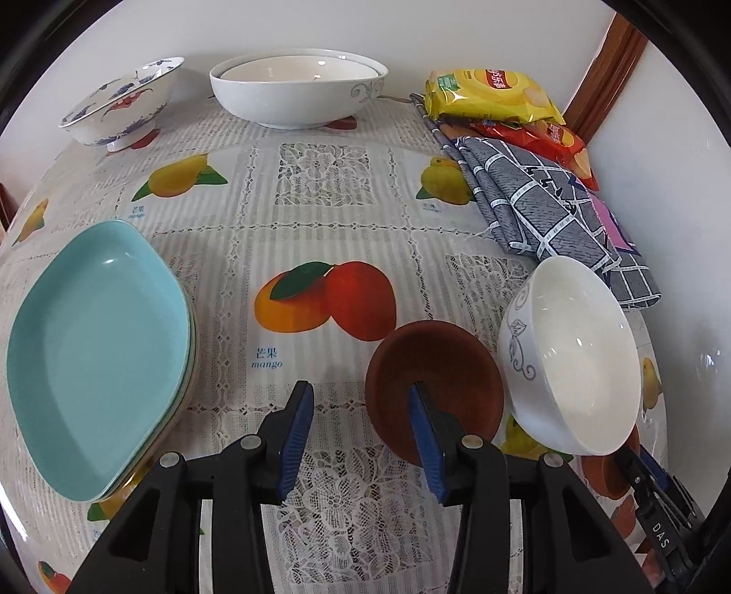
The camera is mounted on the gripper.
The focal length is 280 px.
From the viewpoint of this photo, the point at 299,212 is 18.9 centimetres away.
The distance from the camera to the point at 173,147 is 20.5 centimetres.
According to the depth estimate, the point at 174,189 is 17.7 centimetres from the camera.
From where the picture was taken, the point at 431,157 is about 24.7 centimetres away.
